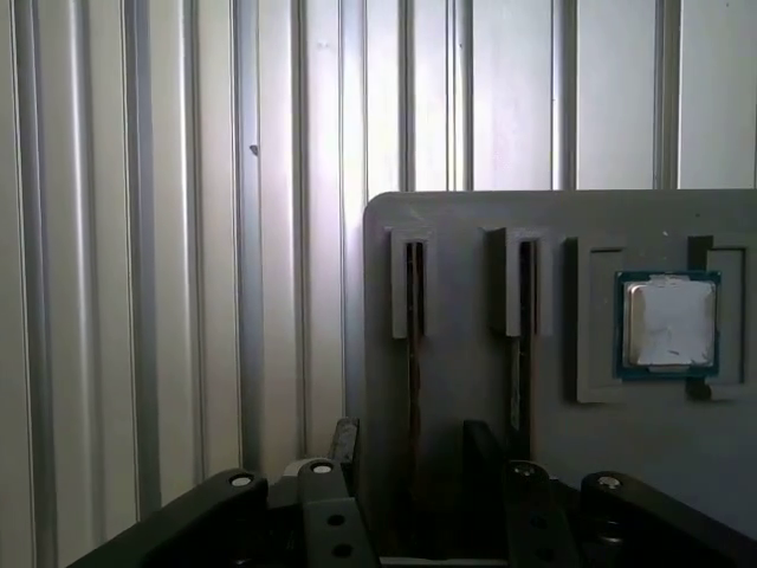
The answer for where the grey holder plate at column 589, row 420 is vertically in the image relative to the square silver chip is down.
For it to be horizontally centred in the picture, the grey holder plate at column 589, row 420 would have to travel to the left.
